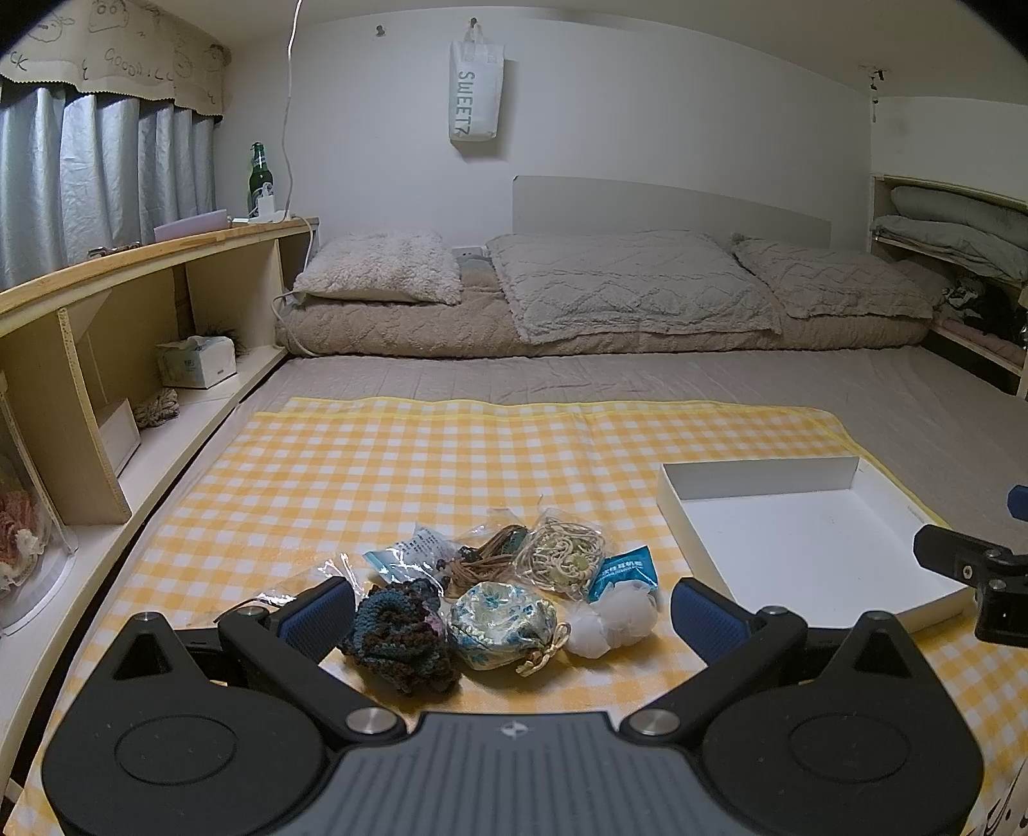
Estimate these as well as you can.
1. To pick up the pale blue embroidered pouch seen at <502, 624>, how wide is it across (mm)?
Approx. 87 mm.
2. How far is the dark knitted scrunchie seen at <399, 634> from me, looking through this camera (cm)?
Approx. 29.4 cm.
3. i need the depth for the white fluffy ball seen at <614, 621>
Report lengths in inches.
Approx. 13.2 in.
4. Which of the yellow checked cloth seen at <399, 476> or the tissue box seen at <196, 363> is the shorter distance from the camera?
The yellow checked cloth.
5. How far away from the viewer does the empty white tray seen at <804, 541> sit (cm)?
Approx. 45.7 cm.
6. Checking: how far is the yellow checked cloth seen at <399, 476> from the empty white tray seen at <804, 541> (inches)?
Approx. 18.9 in.
